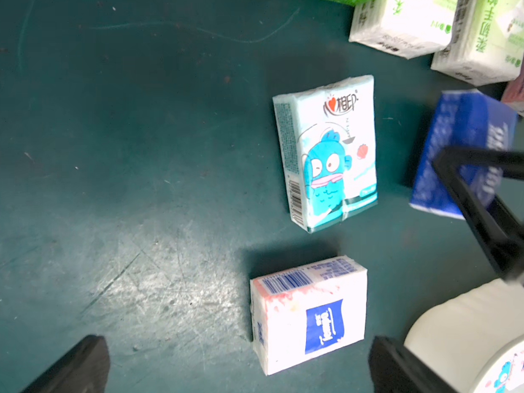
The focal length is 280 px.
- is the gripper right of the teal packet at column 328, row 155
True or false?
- false
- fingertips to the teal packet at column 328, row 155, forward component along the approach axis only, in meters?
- around 0.08 m
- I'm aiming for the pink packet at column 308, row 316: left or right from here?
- right
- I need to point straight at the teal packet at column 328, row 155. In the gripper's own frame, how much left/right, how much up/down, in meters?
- right 0.05 m and up 0.04 m
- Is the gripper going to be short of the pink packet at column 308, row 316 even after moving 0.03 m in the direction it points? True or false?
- true
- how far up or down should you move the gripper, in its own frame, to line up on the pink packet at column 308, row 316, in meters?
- down 0.05 m
